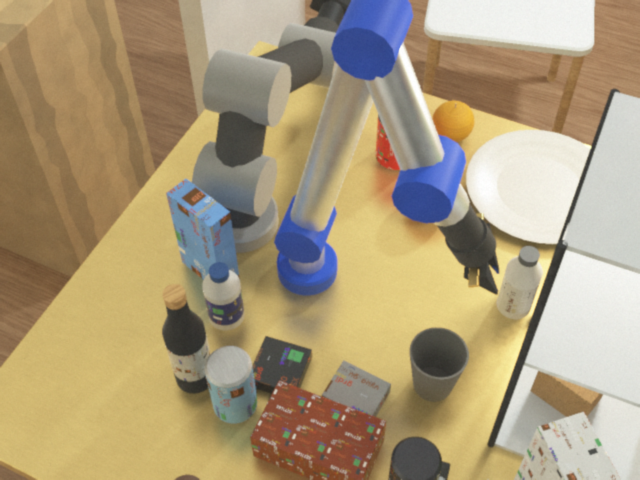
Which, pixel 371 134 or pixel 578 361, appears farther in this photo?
pixel 371 134

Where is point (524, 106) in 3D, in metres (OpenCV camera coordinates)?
(0.648, -0.423, 2.747)

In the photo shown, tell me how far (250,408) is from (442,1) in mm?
1459

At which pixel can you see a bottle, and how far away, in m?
[223,297], 1.312 m

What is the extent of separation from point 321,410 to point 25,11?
1083 millimetres

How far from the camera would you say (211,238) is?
1300 millimetres

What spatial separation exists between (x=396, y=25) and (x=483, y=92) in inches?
73.64

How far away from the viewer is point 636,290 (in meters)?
1.126

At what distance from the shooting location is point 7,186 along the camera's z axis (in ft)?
6.962

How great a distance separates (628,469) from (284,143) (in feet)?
2.684

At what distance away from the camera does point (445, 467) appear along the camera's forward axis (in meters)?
1.229

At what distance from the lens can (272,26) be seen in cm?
252.6

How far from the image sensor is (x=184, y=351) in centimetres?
121.4

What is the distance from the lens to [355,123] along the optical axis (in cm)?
110.6

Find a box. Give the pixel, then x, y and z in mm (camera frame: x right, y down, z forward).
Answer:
[357, 389], at (56, 222, 1287)

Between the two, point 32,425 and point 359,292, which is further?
point 359,292

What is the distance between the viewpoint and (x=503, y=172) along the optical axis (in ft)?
5.163

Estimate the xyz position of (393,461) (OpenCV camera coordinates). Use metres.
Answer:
(0.095, 0.287, 1.122)
